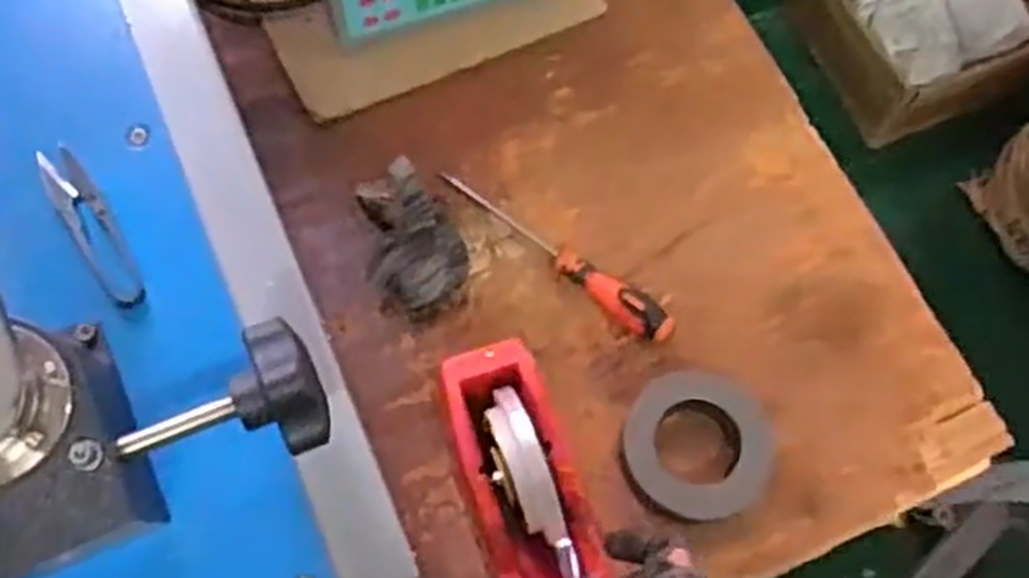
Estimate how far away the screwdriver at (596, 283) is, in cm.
75.3
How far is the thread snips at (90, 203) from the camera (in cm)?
51.6
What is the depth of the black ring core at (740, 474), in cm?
69.9
